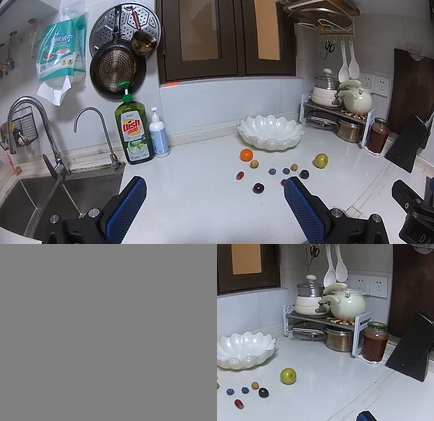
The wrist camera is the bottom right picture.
Q: Which has the larger depth value, the jar at (374, 341) or the surface at (250, 274)?
A: surface at (250, 274)
Q: what depth is the pot rack at (326, 323) at
Report lengths in centimeters.
A: 73.2
Q: Camera distance of the knife block at (420, 346)? Report lengths in centimeters.
A: 54.9
Q: How far into the scene is the empty white scalloped bowl at (241, 350), counting from the camera? Report lengths in centimeters.
A: 69.2
